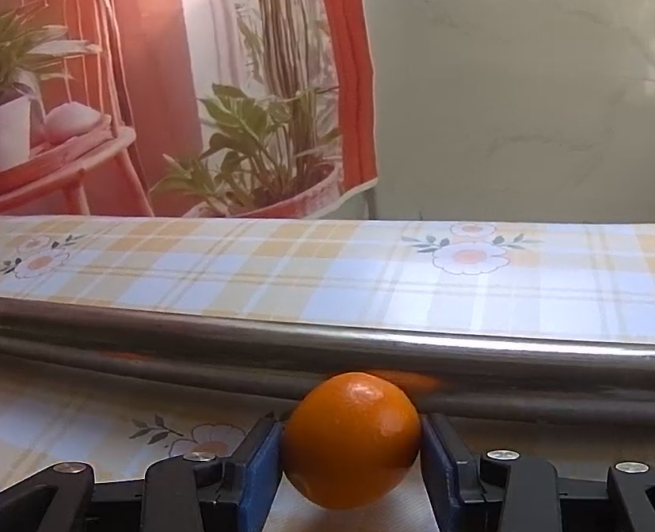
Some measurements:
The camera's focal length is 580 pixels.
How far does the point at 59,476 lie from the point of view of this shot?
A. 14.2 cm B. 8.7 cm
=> B
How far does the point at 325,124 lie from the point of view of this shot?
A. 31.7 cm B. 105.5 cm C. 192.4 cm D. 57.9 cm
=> B
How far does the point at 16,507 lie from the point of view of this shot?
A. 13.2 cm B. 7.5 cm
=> B
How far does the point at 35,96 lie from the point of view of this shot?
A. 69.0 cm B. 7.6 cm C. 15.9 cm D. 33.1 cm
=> A
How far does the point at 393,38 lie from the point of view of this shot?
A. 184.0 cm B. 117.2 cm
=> B
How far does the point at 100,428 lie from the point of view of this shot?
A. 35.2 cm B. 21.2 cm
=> B
